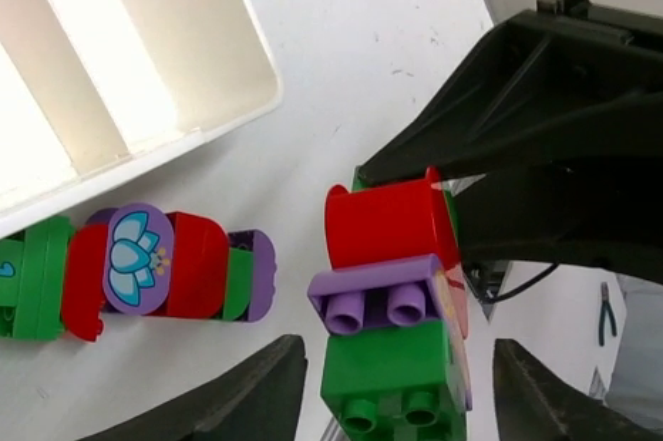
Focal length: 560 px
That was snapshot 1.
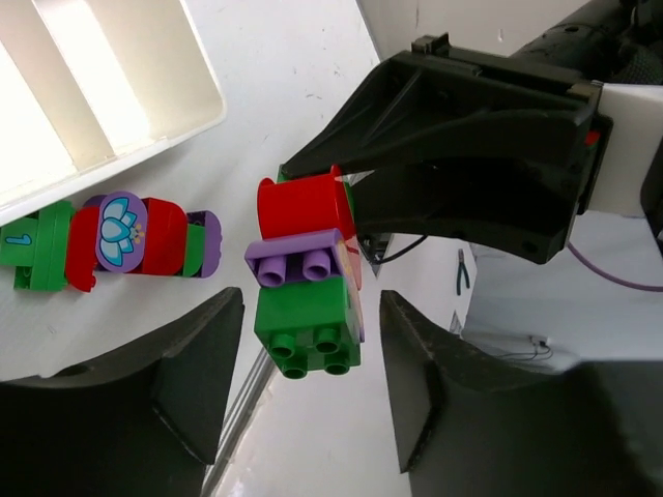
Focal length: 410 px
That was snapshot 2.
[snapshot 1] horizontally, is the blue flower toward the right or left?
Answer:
left
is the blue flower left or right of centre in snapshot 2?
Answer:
left
